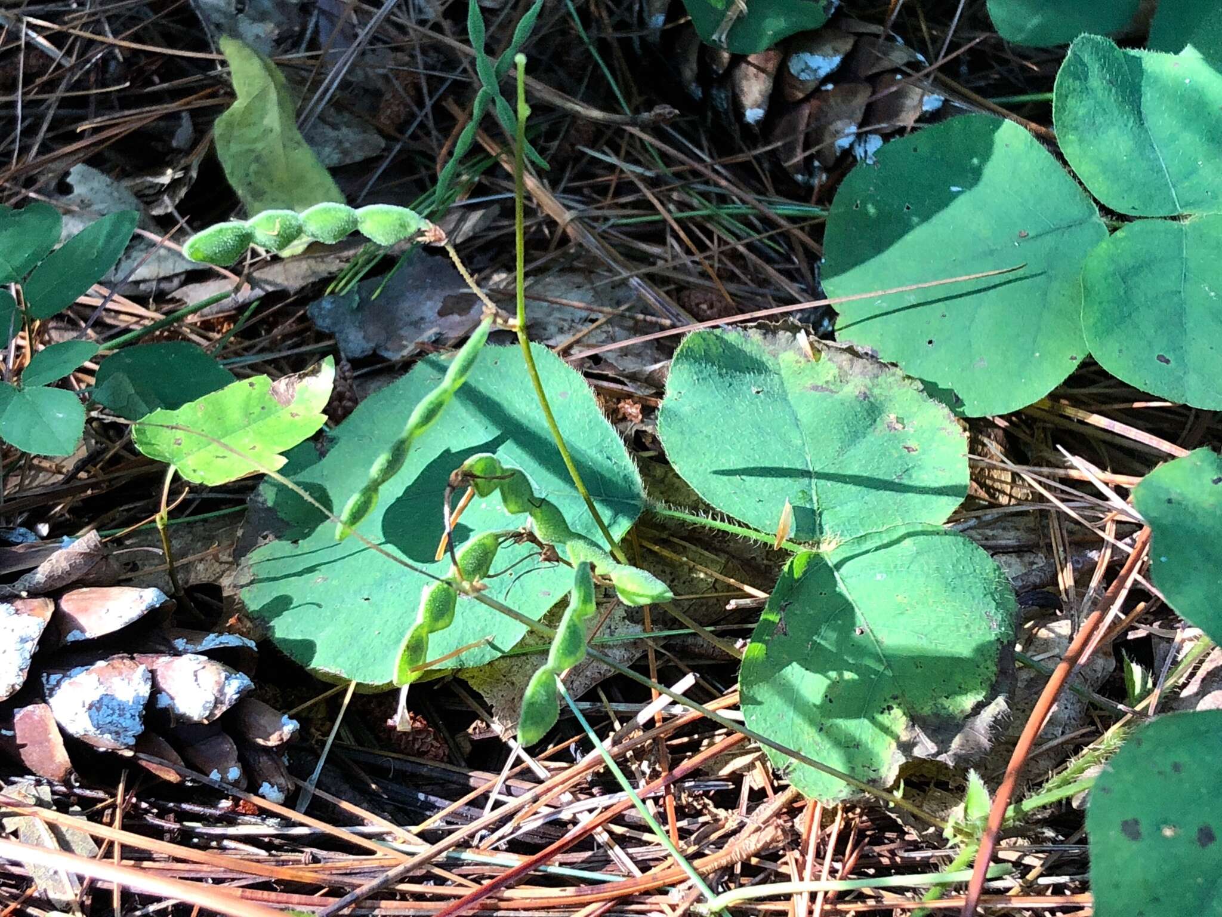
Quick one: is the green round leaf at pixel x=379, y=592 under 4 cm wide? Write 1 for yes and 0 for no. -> 0
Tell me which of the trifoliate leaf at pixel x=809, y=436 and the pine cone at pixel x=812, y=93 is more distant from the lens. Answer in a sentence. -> Of the trifoliate leaf at pixel x=809, y=436 and the pine cone at pixel x=812, y=93, the one with the larger depth is the pine cone.
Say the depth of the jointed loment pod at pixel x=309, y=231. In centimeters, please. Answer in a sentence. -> The jointed loment pod at pixel x=309, y=231 appears at a camera distance of 17.7 cm.
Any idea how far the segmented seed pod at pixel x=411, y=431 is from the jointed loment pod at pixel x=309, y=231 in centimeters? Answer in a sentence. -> Measured point to point, the segmented seed pod at pixel x=411, y=431 and the jointed loment pod at pixel x=309, y=231 are 4.0 cm apart.
